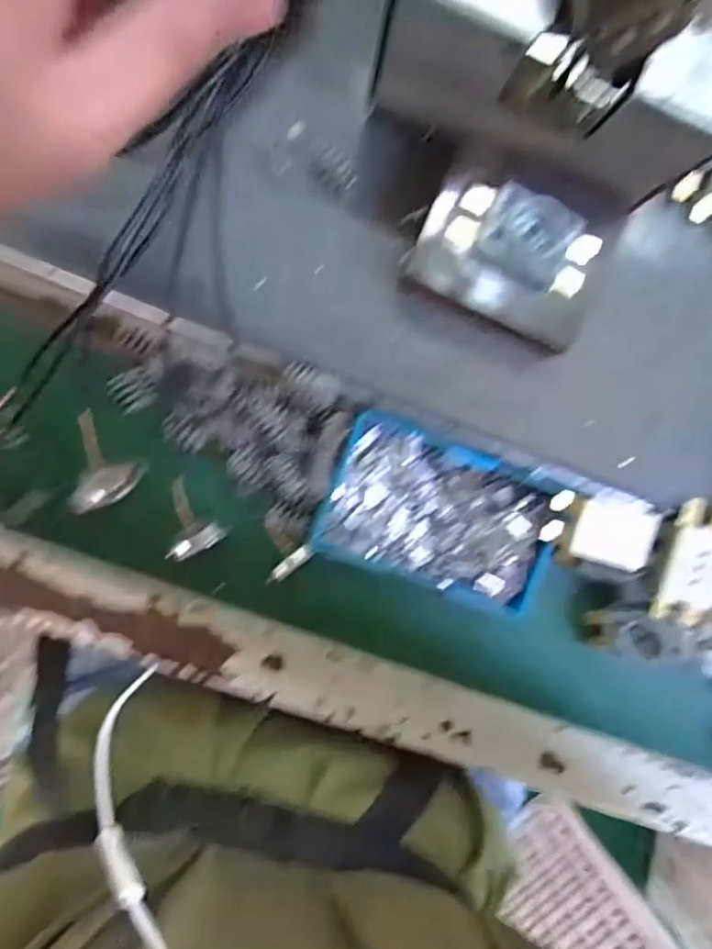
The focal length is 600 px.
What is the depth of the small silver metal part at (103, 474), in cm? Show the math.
Edge pixels: (87, 408), (87, 513)
True size: about 5.0 cm
Apparent size = 513 - 408 = 105 px
Distance from the camera = focal length * true size / apparent size = 600 * 5.0 / 105 = 28.6 cm
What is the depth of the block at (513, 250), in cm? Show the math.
Edge pixels: (425, 217), (590, 286)
True size: about 7.9 cm
Apparent size = sqrt((590 - 425)^2 + (286 - 217)^2) = 179 px
Distance from the camera = focal length * true size / apparent size = 600 * 7.9 / 179 = 26.5 cm
